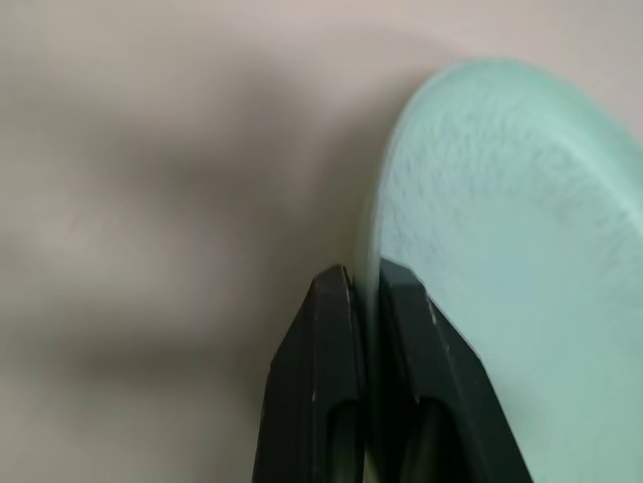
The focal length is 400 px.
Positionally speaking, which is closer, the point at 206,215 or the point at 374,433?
the point at 374,433

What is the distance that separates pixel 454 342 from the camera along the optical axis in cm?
6.7

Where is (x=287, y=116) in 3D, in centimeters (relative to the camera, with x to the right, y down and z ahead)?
(-0.9, -4.0, 12.7)

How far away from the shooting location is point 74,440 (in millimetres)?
83

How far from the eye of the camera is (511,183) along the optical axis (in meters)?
0.149

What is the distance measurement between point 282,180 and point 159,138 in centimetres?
3.6

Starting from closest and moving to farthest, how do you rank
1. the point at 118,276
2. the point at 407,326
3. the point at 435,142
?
the point at 407,326 < the point at 118,276 < the point at 435,142

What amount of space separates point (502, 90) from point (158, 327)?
5.77 inches

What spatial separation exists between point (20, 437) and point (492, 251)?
138 millimetres

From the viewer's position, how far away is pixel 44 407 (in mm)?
83

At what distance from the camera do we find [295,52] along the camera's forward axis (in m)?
0.136

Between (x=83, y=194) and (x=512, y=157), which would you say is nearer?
(x=83, y=194)

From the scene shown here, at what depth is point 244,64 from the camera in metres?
0.126

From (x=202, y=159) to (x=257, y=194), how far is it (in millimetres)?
18

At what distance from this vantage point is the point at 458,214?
131mm

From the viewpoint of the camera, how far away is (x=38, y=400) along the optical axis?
8.3 centimetres

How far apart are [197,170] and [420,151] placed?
0.069 metres

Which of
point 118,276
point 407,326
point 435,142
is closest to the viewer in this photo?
point 407,326

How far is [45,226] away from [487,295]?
0.127 metres

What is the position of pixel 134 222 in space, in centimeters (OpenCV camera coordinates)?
(-4.6, -0.5, 10.1)

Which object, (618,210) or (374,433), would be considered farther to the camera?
(618,210)

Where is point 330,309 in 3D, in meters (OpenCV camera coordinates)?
(0.002, 0.013, 0.073)

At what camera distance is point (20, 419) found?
8.1 cm
